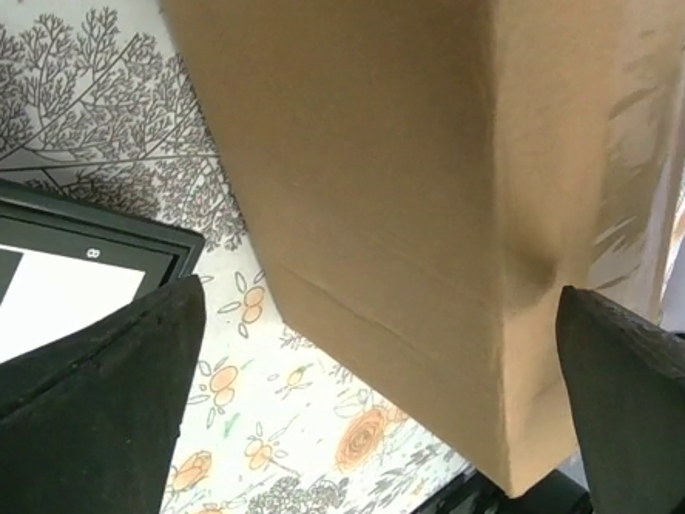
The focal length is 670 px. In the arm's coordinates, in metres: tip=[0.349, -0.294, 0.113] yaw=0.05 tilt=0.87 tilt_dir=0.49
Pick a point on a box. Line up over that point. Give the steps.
Box: at (437, 3)
Spot straight below the gripper: (153, 169)
Error right in the picture ≈ 0.000 m
Error up in the picture ≈ 0.067 m
Picture right, in the arm's axes = (cos(yaw), sin(yaw)) = (cos(0.05), sin(0.05)) = (0.999, 0.050)
Picture up, in the arm's axes = (-sin(yaw), cos(yaw)) = (-0.050, 0.999)
Move = error right × picture right + error up × picture up = 0.000 × (0.999, 0.050) + 0.067 × (-0.050, 0.999) = (-0.003, 0.067) m
Target = tip + move = (0.349, -0.294) + (-0.003, 0.067) = (0.346, -0.227) m
Distance to move = √((-0.003)² + 0.067²) = 0.067 m
Lined up already (within 0.02 m)? 0.067 ≥ 0.02, so no
